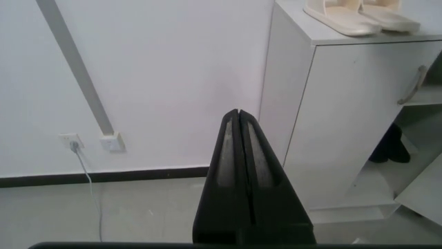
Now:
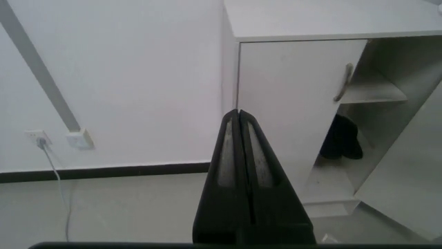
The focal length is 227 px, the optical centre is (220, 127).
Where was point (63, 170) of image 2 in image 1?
[95, 173]
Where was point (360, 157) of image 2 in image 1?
[407, 160]
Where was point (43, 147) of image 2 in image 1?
[75, 151]
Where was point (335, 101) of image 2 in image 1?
[399, 104]
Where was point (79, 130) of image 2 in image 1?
[112, 133]
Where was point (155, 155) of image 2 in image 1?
[186, 157]
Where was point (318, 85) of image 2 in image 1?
[385, 88]
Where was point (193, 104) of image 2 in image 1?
[230, 107]
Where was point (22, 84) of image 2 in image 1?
[61, 88]
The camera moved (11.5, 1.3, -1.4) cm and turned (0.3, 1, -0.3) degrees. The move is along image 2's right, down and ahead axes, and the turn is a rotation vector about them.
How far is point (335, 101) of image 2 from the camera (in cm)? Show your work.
Match in image 1: (399, 104)
Lens distortion: small
With the camera's turn undone = (399, 104) rotated by (-0.3, -1, 0.3) degrees = (393, 106)
Parallax in x = 393 - 335 = 58 px
Pixels from centre = 393 - 220 = 173 px
Depth = (focal length * move right - pixels from centre * move ahead) / parallax = (227 * 11.5 - 173 * (-1.4)) / 58 = (2610.5 - (-242.2)) / 58 = 2852.7 / 58 = 49.2 cm
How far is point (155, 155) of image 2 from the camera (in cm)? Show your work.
Match in image 1: (186, 157)
Lens distortion: small
With the camera's turn undone = (186, 157) rotated by (-0.3, -1, 0.3) degrees = (182, 158)
Parallax in x = 182 - 155 = 27 px
Pixels from centre = 182 - 220 = -38 px
Depth = (focal length * move right - pixels from centre * move ahead) / parallax = (227 * 11.5 - (-38) * (-1.4)) / 27 = (2610.5 - 53.2) / 27 = 2557.3 / 27 = 94.7 cm
